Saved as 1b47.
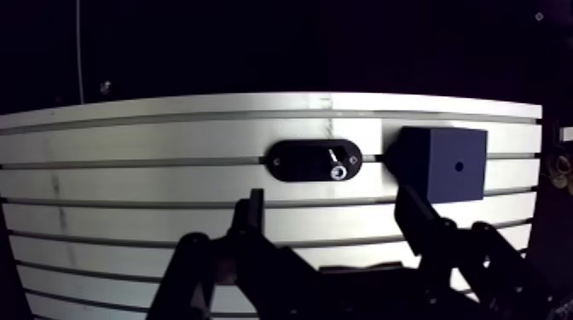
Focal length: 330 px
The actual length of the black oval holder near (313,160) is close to 10.8 centimeters.
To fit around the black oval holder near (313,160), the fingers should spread 4.5 centimeters.
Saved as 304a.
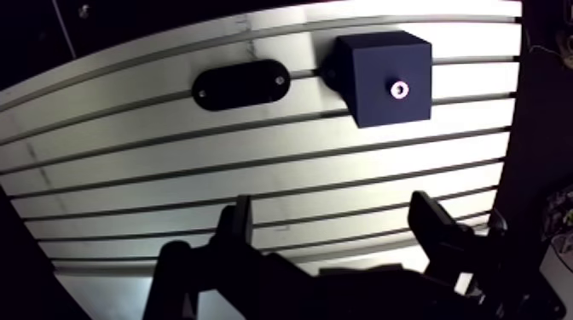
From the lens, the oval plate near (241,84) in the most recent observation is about 32.8 centimeters away.
